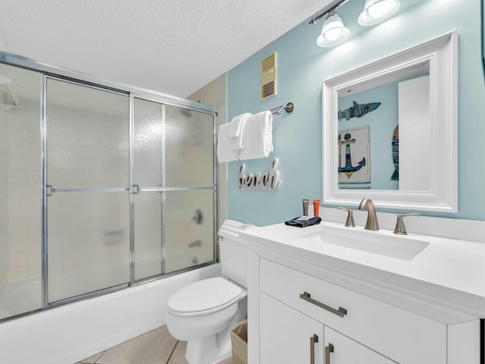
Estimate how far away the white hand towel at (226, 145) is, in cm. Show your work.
Edge pixels: (223, 124), (228, 162)
Real size ≈ 31.8 cm
Size in pixels = sqrt((228 - 223)^2 + (162 - 124)^2) = 38 px
Focal length ≈ 220 px
Distance from the camera = focal length * real size / size in pixels = 220 * 31.8 / 38 = 184.1 cm
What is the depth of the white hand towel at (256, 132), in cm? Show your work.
Edge pixels: (256, 113), (256, 159)
Real size ≈ 32.3 cm
Size in pixels = 159 - 113 = 46 px
Distance from the camera = focal length * real size / size in pixels = 220 * 32.3 / 46 = 154.5 cm
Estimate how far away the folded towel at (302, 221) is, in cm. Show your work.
Edge pixels: (284, 222), (320, 222)
Real size ≈ 19.5 cm
Size in pixels = 320 - 284 = 36 px
Distance from the camera = focal length * real size / size in pixels = 220 * 19.5 / 36 = 119.2 cm
